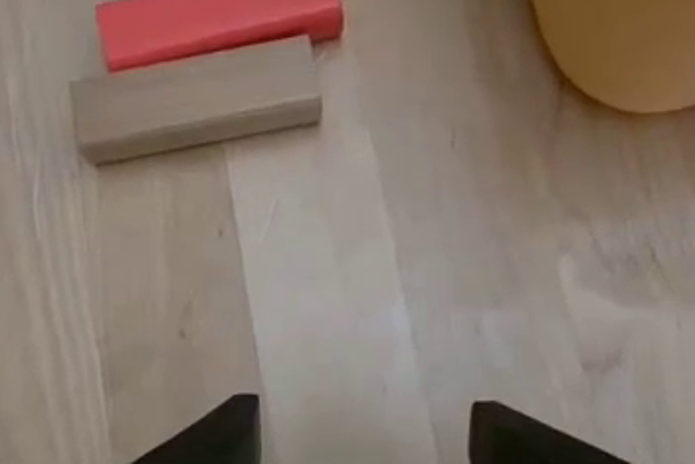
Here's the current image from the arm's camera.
Which way should the camera pan to push the tan block seen at (197, 98) out of the frame as quickly as possible: right or left?
Answer:
Right.
With y measured upward from the image's bottom edge, which of the red block seen at (218, 8) or the tan block seen at (197, 98) comes first when sorting by y ascending?
Answer:
The tan block.
With pixel rows counted downward from the top edge, which has the smaller row number, the tan block seen at (197, 98) or the red block seen at (218, 8)?
Answer:
The red block.
